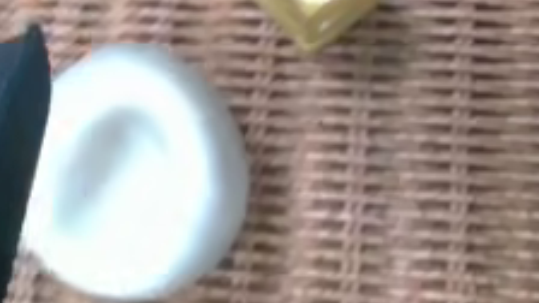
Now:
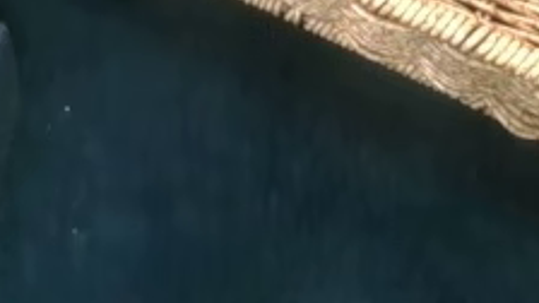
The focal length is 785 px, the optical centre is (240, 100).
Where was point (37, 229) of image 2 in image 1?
out of view
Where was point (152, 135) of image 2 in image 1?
out of view
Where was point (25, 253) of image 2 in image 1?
out of view
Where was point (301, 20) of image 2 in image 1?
out of view
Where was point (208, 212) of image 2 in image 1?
out of view
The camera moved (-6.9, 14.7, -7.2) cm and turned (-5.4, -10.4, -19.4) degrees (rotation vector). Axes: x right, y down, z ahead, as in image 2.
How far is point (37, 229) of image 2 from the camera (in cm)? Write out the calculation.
Same point in image 1: out of view, so can't triangulate
Estimated depth ≈ 27.9 cm
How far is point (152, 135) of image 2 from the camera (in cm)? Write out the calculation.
Same point in image 1: out of view, so can't triangulate
Estimated depth ≈ 28.0 cm
